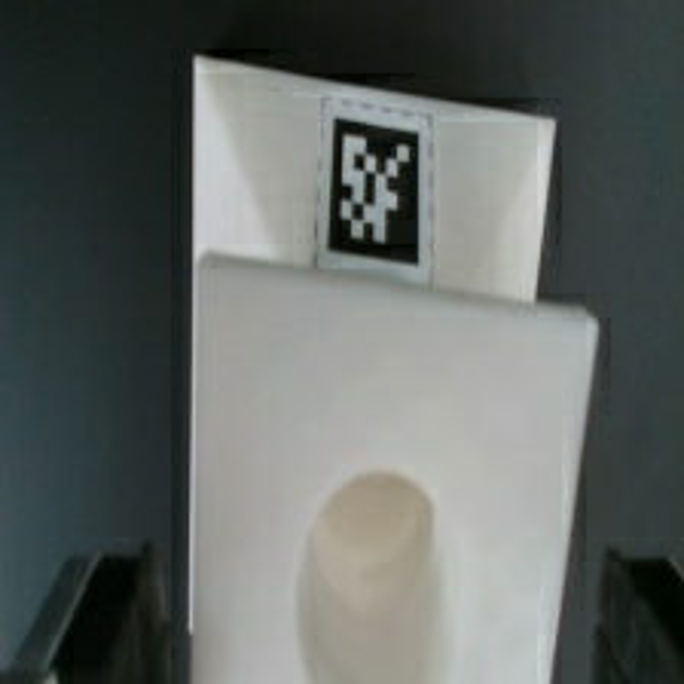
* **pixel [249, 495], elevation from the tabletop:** 0.064 metres
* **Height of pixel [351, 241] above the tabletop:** 0.022 metres
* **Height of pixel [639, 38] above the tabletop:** 0.000 metres
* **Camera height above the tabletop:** 0.128 metres
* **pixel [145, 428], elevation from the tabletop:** 0.000 metres
